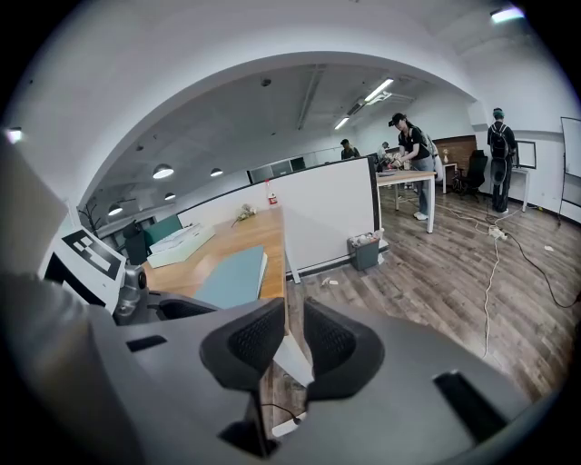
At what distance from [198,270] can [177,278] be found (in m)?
0.08

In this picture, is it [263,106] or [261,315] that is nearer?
[261,315]

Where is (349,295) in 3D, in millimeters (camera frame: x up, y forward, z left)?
(-506, 980, -441)

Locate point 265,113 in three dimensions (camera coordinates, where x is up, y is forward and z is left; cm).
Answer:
(376.8, 356.6, 91.0)

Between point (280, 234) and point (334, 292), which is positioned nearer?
point (280, 234)

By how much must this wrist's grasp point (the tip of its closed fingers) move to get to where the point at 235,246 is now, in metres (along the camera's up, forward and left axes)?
(-0.002, 0.370, 0.206)

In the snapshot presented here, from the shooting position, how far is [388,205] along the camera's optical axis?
2535 millimetres

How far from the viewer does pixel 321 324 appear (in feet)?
0.25

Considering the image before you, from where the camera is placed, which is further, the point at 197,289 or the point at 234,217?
the point at 234,217

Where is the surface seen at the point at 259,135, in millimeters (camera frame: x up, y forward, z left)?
(3769, 4686, 1367)

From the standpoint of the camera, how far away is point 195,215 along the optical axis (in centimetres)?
104.2

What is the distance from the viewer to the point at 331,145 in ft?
16.31

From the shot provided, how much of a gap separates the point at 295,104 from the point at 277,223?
485.7 cm

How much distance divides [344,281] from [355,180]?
2.898 feet

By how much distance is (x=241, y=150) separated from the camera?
4827mm

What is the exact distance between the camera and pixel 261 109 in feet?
10.79

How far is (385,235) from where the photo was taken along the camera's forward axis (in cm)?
160.0

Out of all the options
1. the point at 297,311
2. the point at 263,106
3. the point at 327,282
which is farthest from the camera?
the point at 263,106

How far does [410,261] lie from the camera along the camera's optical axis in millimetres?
1061

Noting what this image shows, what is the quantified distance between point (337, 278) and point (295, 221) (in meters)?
0.65

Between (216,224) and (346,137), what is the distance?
19.945 feet

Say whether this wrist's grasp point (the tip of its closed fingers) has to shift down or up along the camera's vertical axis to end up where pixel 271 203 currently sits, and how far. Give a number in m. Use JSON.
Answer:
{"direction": "up", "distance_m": 0.263}

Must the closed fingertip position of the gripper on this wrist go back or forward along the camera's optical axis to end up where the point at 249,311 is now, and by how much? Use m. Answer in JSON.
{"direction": "back", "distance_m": 0.032}

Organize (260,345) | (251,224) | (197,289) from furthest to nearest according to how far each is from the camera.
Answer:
(251,224) → (197,289) → (260,345)

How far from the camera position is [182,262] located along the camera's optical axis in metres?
0.47

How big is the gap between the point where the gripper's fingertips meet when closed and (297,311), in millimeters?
1049

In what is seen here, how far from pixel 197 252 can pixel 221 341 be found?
2.001 feet
